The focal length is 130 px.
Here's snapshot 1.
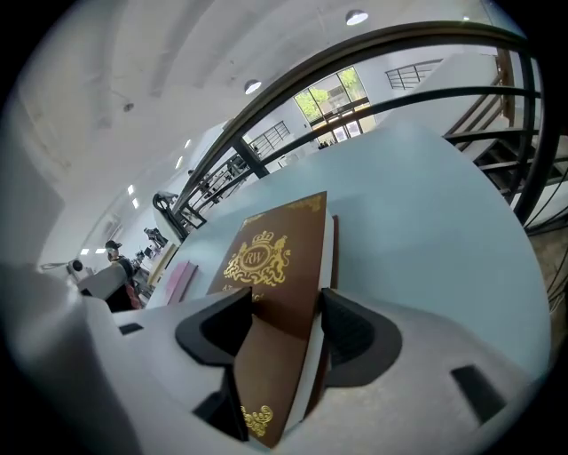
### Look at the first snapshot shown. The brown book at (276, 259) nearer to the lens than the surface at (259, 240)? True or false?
True.

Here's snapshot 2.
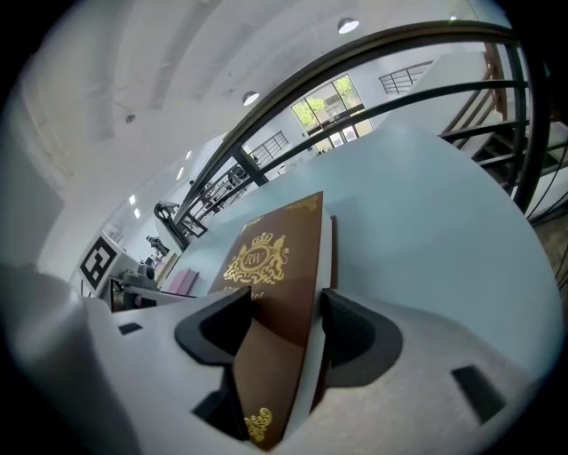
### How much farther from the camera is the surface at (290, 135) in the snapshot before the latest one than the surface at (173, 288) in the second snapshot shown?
597.1 centimetres.

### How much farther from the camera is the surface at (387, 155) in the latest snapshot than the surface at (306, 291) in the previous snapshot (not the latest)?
9.7 centimetres.

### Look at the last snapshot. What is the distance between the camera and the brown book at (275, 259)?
12.9 centimetres.

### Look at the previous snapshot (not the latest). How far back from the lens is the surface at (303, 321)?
8.9 centimetres.

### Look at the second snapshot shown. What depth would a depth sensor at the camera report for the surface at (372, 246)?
12.1 centimetres.

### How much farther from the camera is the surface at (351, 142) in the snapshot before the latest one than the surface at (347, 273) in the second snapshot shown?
19.0 centimetres.

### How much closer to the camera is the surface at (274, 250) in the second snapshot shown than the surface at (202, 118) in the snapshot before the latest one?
288.0 centimetres.

